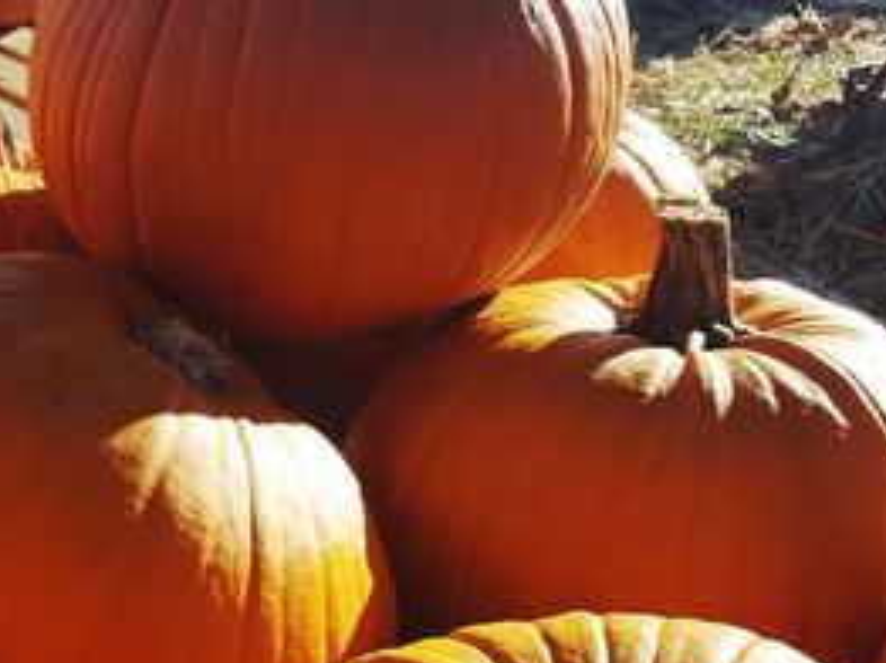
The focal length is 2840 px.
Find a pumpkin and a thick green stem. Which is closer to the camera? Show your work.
Pumpkin: pixel (79, 546), depth ≈ 139.0 cm
Thick green stem: pixel (691, 282), depth ≈ 153.9 cm
Comparison: 139.0 < 153.9
Closer: pumpkin
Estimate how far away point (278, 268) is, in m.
1.527
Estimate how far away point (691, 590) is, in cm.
148.7
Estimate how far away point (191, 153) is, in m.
1.503
